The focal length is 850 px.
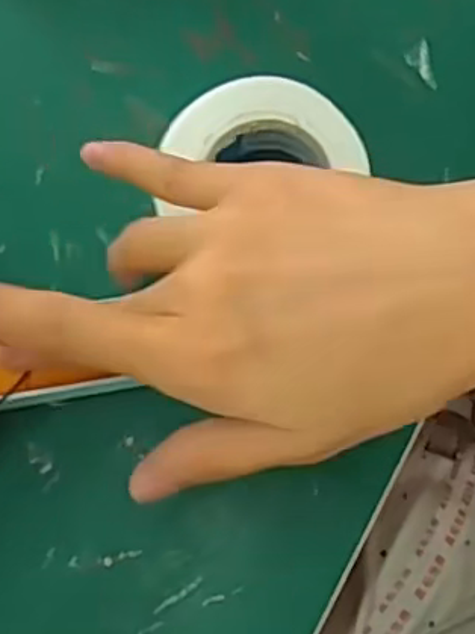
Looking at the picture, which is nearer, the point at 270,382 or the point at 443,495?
the point at 270,382

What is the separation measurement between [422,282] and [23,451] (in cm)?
15.3

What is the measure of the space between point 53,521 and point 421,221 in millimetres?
160

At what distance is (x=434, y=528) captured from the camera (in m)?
0.447

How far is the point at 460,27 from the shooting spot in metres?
0.314

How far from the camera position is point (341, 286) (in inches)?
8.00

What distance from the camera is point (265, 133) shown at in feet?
0.988

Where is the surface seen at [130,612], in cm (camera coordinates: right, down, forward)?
(-3.4, 9.4, 27.9)

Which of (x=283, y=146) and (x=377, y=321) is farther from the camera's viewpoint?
(x=283, y=146)

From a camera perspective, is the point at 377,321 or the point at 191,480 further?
the point at 191,480

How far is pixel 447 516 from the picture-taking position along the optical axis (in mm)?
453

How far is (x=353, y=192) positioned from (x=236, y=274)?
0.037 meters

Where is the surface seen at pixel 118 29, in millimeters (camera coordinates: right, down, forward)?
(-44, -107, 320)

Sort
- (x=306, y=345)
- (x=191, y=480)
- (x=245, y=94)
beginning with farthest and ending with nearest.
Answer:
(x=245, y=94) > (x=191, y=480) > (x=306, y=345)

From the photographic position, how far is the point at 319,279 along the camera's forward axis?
0.668ft

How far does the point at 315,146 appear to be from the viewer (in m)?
0.288

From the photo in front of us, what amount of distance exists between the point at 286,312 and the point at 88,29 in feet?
0.560

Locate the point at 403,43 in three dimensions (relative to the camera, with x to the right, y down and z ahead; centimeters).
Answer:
(6.2, -10.3, 31.3)

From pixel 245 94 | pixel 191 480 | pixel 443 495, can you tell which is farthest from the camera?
pixel 443 495

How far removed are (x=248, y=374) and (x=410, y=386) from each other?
0.041m

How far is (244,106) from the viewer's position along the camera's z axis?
28.8 centimetres

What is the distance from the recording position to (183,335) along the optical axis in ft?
0.682

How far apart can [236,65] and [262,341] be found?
15.2 centimetres
